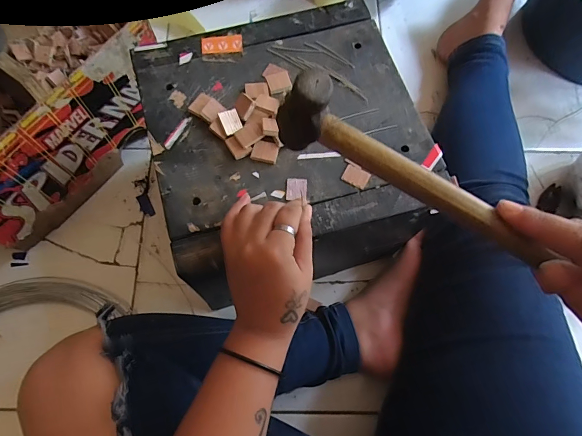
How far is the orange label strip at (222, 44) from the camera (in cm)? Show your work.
Edges: (201, 47), (242, 43)
Real size: about 4.7 cm
Size in pixels = sqrt((242 - 201)^2 + (47 - 43)^2) = 41 px
Focal length: about 360 px
Distance from the camera = focal length * real size / size in pixels = 360 * 4.7 / 41 = 41.3 cm
